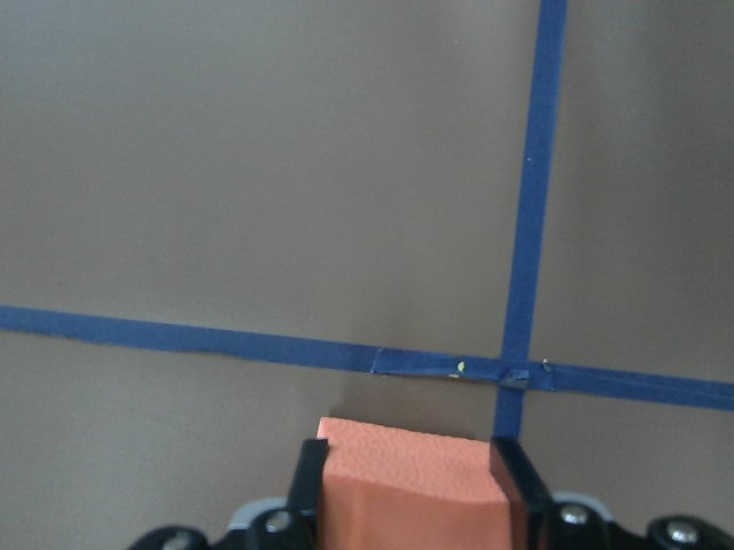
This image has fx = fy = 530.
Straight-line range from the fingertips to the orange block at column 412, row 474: 1.1 cm.
